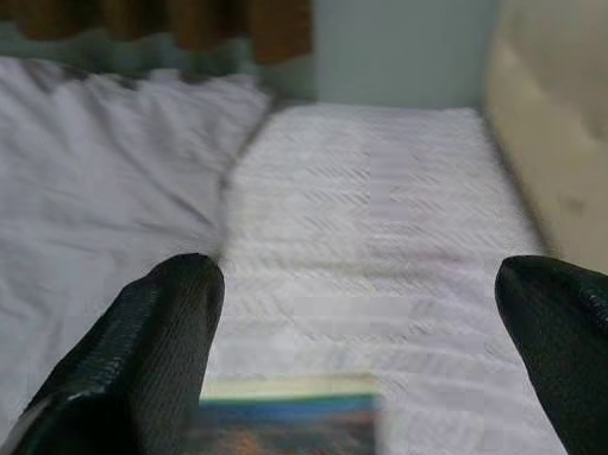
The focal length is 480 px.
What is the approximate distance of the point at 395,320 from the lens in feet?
1.578

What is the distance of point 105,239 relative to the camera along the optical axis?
21.92 inches

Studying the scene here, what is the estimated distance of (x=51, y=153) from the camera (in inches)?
28.83

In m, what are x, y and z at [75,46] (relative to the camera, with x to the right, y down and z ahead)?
(-0.453, -0.360, 0.989)

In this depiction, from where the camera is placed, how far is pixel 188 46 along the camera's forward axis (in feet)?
2.852

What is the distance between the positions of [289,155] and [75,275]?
0.384 m

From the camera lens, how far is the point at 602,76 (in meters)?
0.449

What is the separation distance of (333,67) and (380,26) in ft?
0.379

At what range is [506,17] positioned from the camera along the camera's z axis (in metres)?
0.768

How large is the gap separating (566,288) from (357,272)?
469mm

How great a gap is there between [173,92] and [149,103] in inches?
2.16

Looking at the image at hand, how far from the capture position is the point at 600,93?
45.1cm

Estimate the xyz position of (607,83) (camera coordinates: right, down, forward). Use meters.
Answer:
(0.285, -0.136, 0.437)

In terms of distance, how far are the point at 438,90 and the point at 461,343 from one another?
0.621 m

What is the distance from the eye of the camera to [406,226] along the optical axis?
618mm

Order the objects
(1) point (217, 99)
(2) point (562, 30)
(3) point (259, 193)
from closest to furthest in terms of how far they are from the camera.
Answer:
(2) point (562, 30), (3) point (259, 193), (1) point (217, 99)

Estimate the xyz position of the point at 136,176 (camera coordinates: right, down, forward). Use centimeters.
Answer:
(-22.4, -6.8, 66.1)

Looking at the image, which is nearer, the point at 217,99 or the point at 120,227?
the point at 120,227

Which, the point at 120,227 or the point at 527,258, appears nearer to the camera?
the point at 527,258

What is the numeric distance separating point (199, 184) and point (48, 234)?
0.185 meters

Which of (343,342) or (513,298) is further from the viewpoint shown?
(343,342)

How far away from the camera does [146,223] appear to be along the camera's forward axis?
0.575m

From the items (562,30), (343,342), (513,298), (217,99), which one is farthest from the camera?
(217,99)
